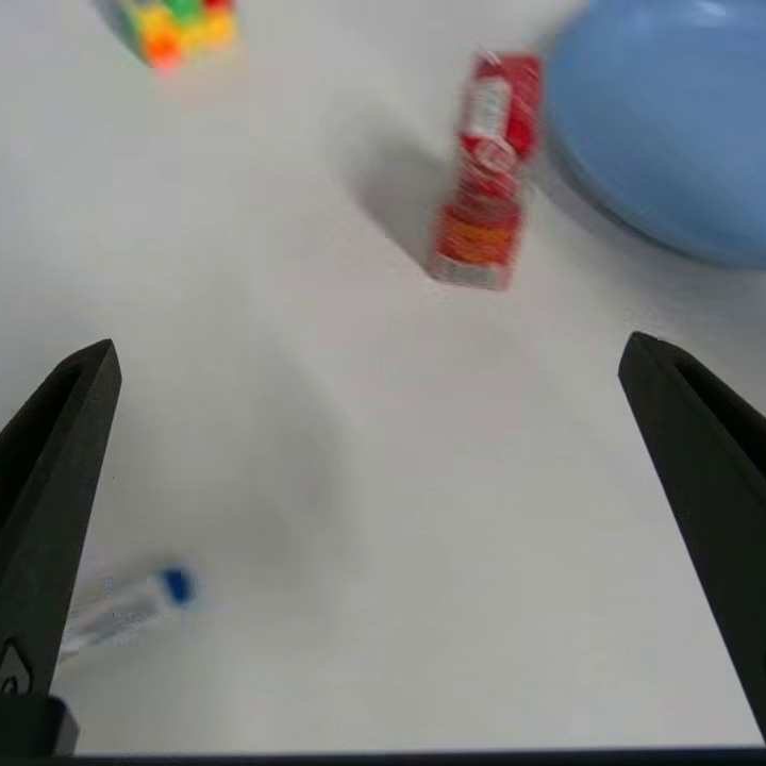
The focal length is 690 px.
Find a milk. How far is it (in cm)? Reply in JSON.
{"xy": [486, 175], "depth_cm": 25.4}
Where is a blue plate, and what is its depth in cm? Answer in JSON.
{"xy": [763, 128], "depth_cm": 35.3}
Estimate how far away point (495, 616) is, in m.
0.25
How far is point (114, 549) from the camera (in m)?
0.27
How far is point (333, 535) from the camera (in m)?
0.27
